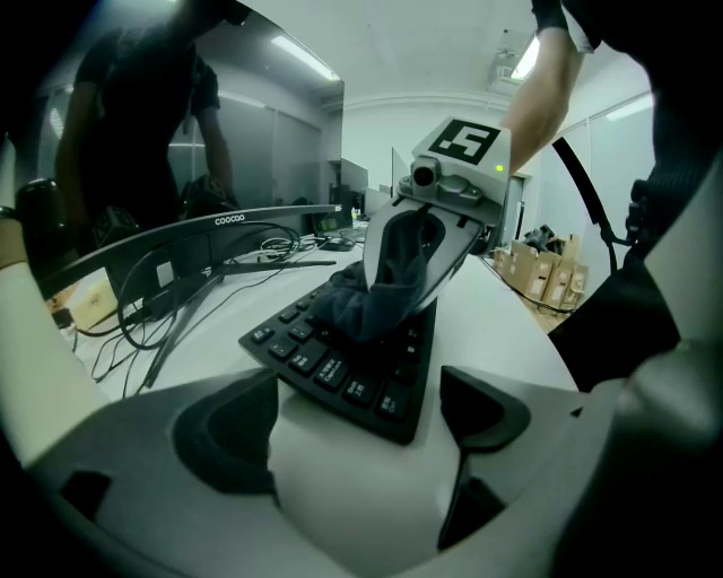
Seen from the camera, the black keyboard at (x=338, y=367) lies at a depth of 3.8 inches.
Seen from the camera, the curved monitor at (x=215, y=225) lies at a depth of 6.3 inches.
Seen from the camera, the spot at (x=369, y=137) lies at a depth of 80.3 inches.
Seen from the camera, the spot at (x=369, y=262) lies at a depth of 5.5 inches.
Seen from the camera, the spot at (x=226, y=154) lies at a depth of 5.6 inches.
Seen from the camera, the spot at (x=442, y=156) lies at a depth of 4.9 inches.
